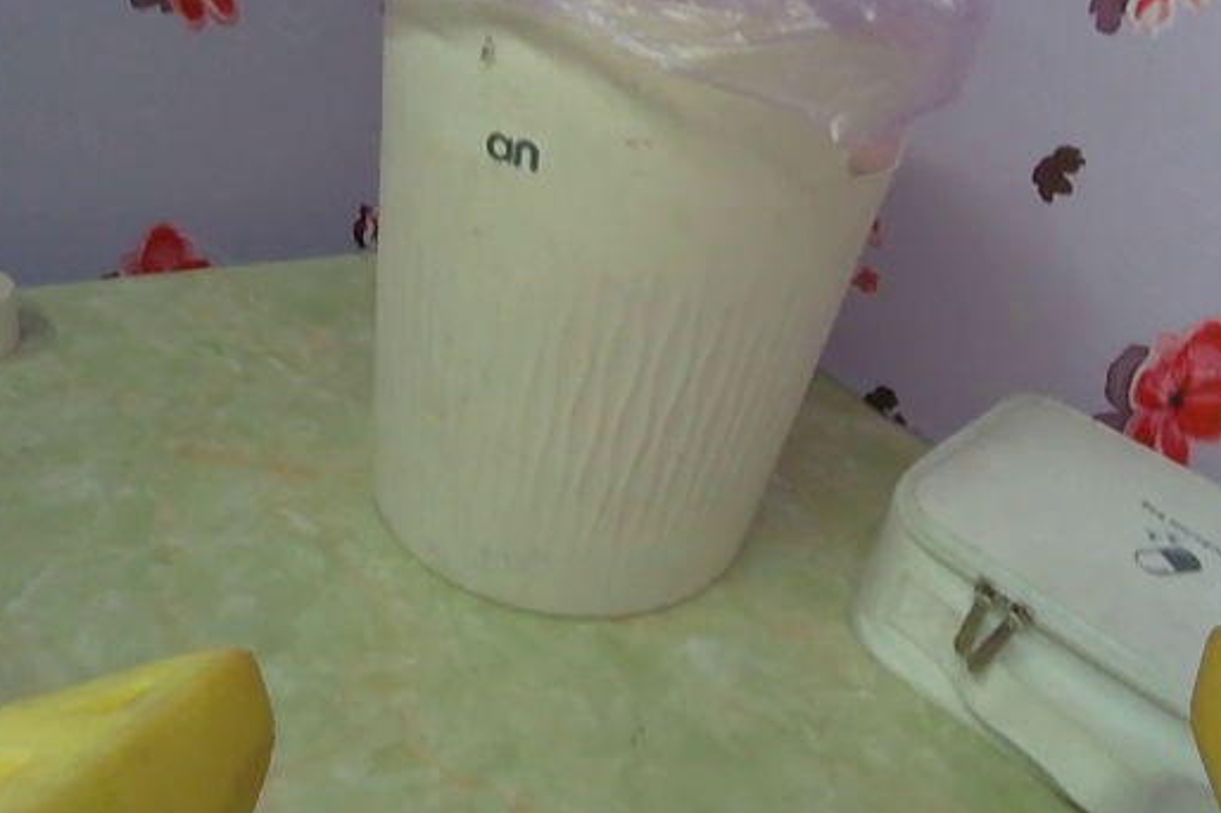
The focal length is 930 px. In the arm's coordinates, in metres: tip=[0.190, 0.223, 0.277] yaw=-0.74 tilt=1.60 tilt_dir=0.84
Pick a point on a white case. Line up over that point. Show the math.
White case: at (1055, 569)
Where the gripper would land: below the image
Gap right in the image ≈ 0.206 m
Gap up in the image ≈ 0.288 m
Image right, in the arm's axes = (cos(yaw), sin(yaw)) = (cos(-0.74), sin(-0.74)) = (0.738, -0.674)
Image up, in the arm's axes = (-sin(yaw), cos(yaw)) = (0.674, 0.738)
Move = gap right * image right + gap up * image up = 0.206 * (0.738, -0.674) + 0.288 * (0.674, 0.738) = (0.346, 0.074) m
Goal = tip + move = (0.190, 0.223) + (0.346, 0.074) = (0.536, 0.297) m
Distance to move = sqrt(0.346^2 + 0.074^2) = 0.354 m
Lined up to begin with (within 0.02 m)? 0.354 >= 0.02, so no
